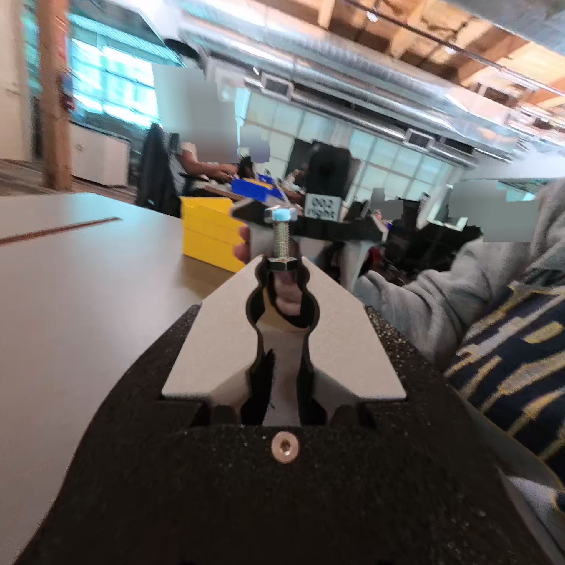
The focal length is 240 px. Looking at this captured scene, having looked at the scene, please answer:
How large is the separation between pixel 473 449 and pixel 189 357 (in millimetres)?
76

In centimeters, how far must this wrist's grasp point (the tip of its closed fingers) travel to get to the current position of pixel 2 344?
22.8

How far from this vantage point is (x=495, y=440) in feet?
0.766

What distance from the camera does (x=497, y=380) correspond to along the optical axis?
228 millimetres

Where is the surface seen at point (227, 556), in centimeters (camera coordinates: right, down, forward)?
(-0.9, 4.3, 3.7)

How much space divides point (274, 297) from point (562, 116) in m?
6.140

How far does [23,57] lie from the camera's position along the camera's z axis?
3249 mm

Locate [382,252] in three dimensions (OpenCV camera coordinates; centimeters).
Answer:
(139.8, -41.5, 332.7)

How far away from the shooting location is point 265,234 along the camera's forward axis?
0.189 metres

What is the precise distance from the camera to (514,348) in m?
0.228

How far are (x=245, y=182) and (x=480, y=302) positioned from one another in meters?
1.760

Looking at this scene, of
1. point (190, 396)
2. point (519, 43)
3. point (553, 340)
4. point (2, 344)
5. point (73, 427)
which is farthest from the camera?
point (519, 43)

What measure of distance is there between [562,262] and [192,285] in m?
0.430

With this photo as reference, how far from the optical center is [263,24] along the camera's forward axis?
3.497 metres

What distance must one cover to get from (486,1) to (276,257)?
3.288 meters

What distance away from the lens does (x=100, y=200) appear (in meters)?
0.613

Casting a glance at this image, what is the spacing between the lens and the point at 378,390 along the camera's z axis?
65 millimetres

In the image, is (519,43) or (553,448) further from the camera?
(519,43)

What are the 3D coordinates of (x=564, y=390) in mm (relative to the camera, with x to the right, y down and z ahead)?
(226, 86, 190)

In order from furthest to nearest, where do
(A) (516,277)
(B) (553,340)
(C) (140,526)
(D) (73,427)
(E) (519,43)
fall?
1. (E) (519,43)
2. (A) (516,277)
3. (B) (553,340)
4. (D) (73,427)
5. (C) (140,526)

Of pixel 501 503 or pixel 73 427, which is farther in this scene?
pixel 73 427

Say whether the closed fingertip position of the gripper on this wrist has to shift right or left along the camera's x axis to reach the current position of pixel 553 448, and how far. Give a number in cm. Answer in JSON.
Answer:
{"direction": "right", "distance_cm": 21.6}

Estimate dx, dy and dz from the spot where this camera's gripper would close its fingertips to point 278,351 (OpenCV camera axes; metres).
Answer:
(-0.005, 0.095, 0.123)

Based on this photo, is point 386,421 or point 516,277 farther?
point 516,277

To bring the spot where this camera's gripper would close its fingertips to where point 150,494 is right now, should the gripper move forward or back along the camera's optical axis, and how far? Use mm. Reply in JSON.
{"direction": "back", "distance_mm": 109}

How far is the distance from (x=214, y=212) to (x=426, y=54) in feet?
18.282

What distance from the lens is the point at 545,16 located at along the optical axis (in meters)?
1.882
